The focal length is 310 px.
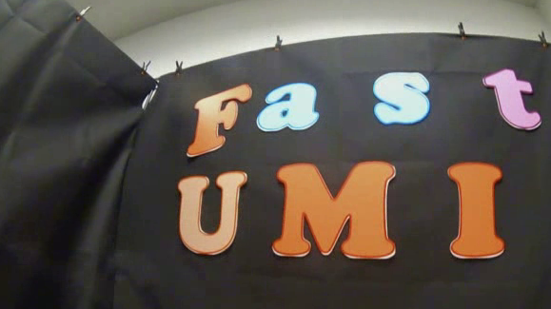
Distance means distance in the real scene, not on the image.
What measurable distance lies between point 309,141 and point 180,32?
6.338 feet

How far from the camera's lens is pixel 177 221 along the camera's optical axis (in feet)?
3.384

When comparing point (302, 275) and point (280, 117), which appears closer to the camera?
point (302, 275)

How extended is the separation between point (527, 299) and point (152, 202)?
1266mm

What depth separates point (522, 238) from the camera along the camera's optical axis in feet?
1.879

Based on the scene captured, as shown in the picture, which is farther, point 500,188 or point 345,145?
point 345,145

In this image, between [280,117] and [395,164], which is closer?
[395,164]

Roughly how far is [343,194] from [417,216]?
0.208m

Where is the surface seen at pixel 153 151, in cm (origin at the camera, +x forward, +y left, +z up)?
(127.6, 52.3, 3.9)

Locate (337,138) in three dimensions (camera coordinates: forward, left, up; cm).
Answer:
(92.4, -18.1, 5.8)

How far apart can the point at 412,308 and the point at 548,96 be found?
3.038 ft

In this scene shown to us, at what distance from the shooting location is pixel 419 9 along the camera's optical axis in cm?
157.5

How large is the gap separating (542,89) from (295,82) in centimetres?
89.5

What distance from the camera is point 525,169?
65.9 centimetres

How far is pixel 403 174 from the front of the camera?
30.69 inches

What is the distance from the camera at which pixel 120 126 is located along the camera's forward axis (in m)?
1.346

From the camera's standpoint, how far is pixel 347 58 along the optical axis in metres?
1.127

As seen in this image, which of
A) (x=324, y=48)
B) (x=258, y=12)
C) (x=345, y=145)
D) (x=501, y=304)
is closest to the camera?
(x=501, y=304)

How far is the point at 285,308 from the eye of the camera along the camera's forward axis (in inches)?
28.79

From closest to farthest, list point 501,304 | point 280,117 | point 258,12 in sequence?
point 501,304 → point 280,117 → point 258,12

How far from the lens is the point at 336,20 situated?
1661mm

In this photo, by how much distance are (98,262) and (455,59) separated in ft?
5.161

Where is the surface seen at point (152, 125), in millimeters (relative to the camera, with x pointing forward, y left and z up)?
(1393, 579, 184)
